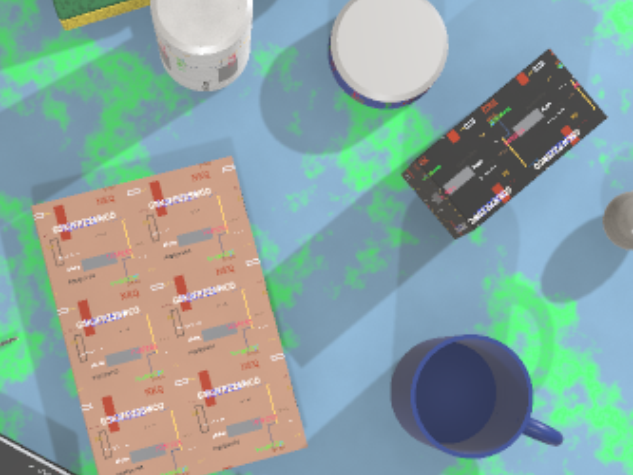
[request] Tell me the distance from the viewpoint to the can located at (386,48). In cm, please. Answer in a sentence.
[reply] From where the picture was taken, the can located at (386,48) is about 92.1 cm away.
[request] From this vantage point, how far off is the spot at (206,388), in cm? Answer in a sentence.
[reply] The spot at (206,388) has a depth from the camera of 90.9 cm.
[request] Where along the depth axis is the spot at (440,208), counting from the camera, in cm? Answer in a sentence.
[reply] From the viewpoint of this photo, the spot at (440,208) is 91.4 cm away.
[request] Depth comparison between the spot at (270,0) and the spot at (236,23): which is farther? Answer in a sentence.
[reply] Between the spot at (270,0) and the spot at (236,23), the more distant from the lens is the spot at (270,0).
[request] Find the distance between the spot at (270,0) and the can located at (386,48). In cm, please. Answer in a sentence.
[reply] The Euclidean distance from the spot at (270,0) to the can located at (386,48) measures 9.9 cm.
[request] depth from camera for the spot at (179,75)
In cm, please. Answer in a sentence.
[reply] Looking through the camera, the spot at (179,75) is about 90.6 cm away.
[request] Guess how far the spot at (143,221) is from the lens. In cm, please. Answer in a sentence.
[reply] The spot at (143,221) lies at roughly 91.7 cm from the camera.
